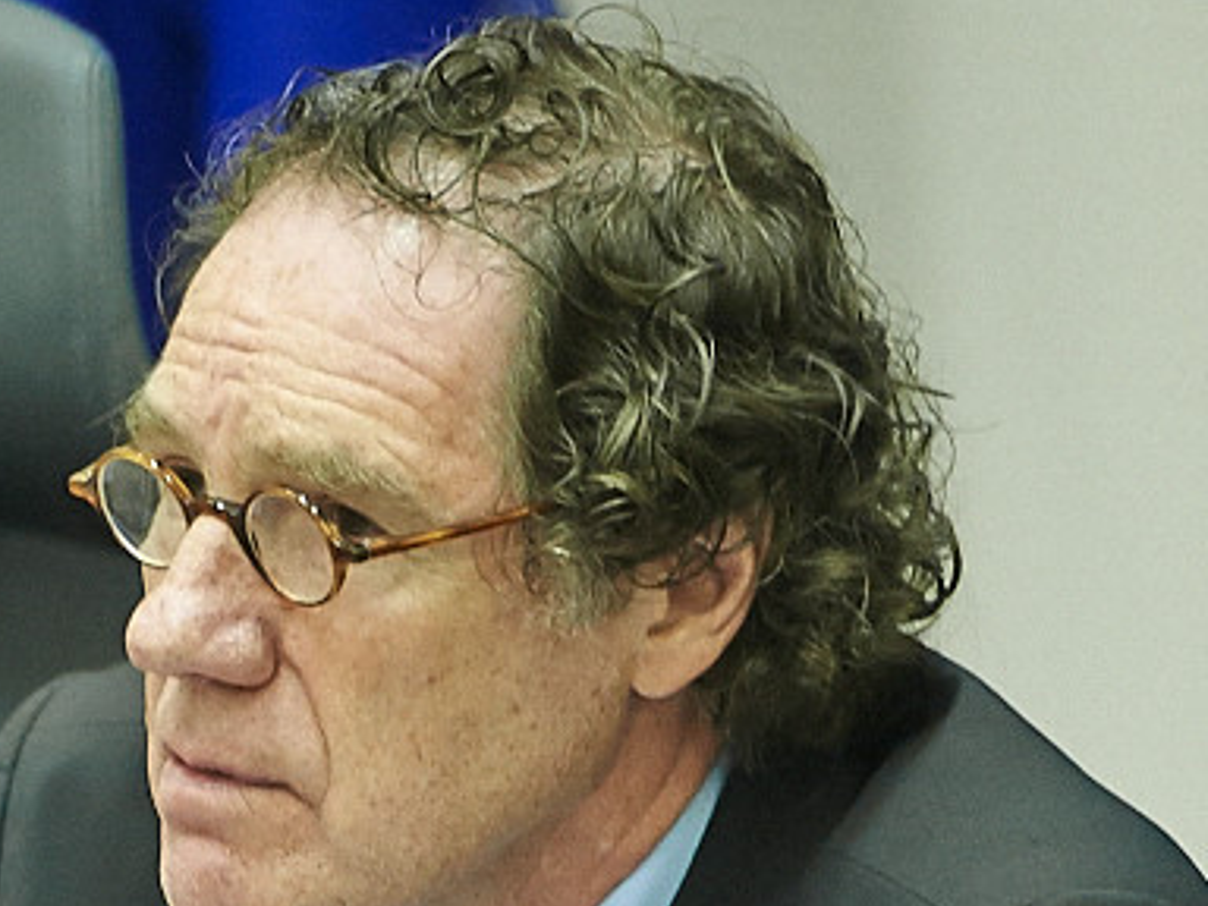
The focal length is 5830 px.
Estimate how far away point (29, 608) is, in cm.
242.3
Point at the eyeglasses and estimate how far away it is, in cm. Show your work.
Location: (253, 517)
Endpoints: (70, 492), (536, 511)
Span in the image = sqrt((536 - 70)^2 + (511 - 492)^2) = 466 px
Actual span ≈ 14.4 cm
Depth = focal length * actual span / span in the image = 5830 * 14.4 / 466 = 180.2 cm
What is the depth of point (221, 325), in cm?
182.1
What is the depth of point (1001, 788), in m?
1.82
